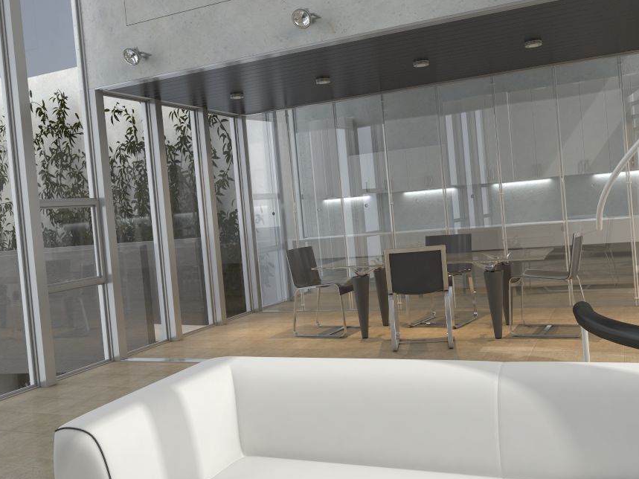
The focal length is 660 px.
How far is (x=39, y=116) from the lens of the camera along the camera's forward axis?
5952 mm

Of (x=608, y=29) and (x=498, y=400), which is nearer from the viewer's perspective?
(x=498, y=400)

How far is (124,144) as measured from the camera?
22.8ft

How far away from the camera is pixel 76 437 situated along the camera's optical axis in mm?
2085

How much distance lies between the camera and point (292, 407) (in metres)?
2.55

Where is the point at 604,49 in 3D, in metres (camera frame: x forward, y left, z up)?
(6.65, -2.90, 1.93)

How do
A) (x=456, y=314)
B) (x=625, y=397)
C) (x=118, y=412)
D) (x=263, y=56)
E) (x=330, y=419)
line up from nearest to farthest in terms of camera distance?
(x=625, y=397) → (x=118, y=412) → (x=330, y=419) → (x=263, y=56) → (x=456, y=314)

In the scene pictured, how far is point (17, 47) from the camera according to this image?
18.5ft

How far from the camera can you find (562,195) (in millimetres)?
7334

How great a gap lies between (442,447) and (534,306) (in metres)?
5.60

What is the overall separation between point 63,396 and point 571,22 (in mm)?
5185

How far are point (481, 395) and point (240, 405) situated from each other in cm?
96

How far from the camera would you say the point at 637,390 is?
6.81ft

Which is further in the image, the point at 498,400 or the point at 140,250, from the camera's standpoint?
the point at 140,250

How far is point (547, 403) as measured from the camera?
85.4 inches

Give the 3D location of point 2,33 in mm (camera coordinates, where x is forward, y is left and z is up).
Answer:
(5628, 2715, 1763)

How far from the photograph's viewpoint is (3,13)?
5612 mm

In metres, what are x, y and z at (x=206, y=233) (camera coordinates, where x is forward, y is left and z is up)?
(8.19, 1.40, 0.07)

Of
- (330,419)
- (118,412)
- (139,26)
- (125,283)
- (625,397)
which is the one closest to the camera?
(625,397)

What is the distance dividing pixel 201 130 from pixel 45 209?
261cm

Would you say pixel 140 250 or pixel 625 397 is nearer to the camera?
pixel 625 397

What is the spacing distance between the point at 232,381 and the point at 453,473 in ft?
3.11

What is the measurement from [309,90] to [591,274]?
3.76 metres
